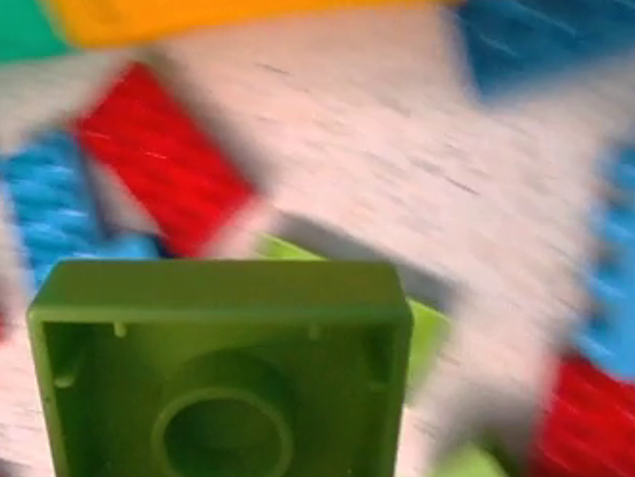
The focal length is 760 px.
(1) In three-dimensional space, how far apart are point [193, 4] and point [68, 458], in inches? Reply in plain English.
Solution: The direct distance between point [193, 4] and point [68, 458] works out to 7.2 in.
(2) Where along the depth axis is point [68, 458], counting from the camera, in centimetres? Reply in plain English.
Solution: Point [68, 458] is at a depth of 6.6 cm.
